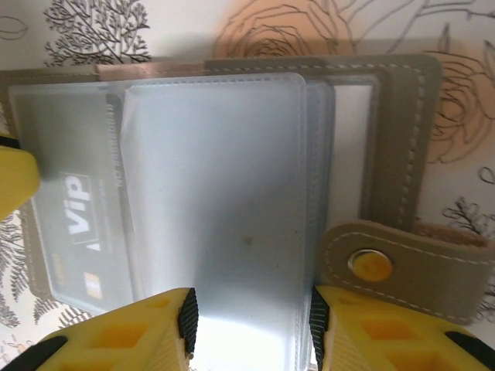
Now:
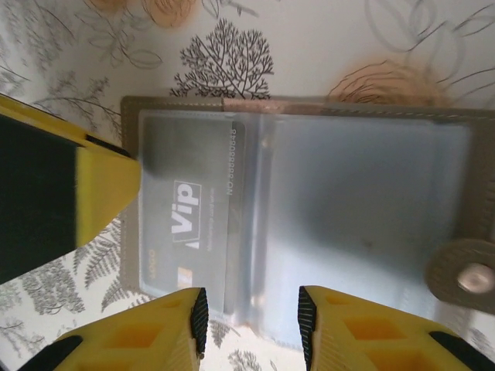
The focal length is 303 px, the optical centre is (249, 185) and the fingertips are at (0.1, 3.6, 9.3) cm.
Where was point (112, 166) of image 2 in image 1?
out of view
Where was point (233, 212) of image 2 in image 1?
[126, 207]
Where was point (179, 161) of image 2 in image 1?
[61, 148]
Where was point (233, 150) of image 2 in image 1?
[114, 131]
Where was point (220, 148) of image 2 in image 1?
[99, 128]
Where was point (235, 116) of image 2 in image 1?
[108, 86]
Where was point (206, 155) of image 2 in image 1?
[87, 139]
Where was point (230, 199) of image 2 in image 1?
[120, 191]
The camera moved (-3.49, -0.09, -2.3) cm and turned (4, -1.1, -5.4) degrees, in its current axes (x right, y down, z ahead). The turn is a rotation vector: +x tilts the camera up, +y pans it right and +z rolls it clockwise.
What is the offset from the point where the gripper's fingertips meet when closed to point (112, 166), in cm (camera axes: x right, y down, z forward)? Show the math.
In image 1: out of view, so can't triangulate
Estimated depth ≈ 10.8 cm
Right of the camera = (x - centre x) * depth / focal length = (112 - 249) * 10.8 / 303 = -4.9 cm
Down from the camera = (y - centre y) * depth / focal length = (166 - 185) * 10.8 / 303 = -0.7 cm
From the fingertips = (right, down, depth) - fingertips = (-4.9, -0.7, 10.8) - (0.1, 3.6, 9.3) = (-5.0, -4.3, 1.5) cm
Would the fingertips close on that exact spot? no
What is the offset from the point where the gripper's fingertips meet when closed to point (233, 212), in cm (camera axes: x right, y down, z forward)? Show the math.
In image 1: (126, 207)
Lens distortion: small
Corrected for the turn = (126, 207) rotated by (-4, 1.1, 5.4) degrees = (129, 217)
Parallax in x = 129 - 233 = -104 px
Pixels from centre = 129 - 249 = -120 px
Depth = (focal length * move right - pixels from centre * move ahead) / parallax = (303 * (-3.49) - (-120) * (-2.3)) / (-104) = (-1057.47 - 276) / (-104) = -1333.47 / (-104) = 12.8 cm
Right of the camera = (x - centre x) * depth / focal length = (233 - 249) * 12.8 / 303 = -0.7 cm
Down from the camera = (y - centre y) * depth / focal length = (212 - 185) * 12.8 / 303 = 1.1 cm
From the fingertips = (right, down, depth) - fingertips = (-0.7, 1.1, 12.8) - (0.1, 3.6, 9.3) = (-0.8, -2.5, 3.5) cm
Would the fingertips close on that exact spot? no
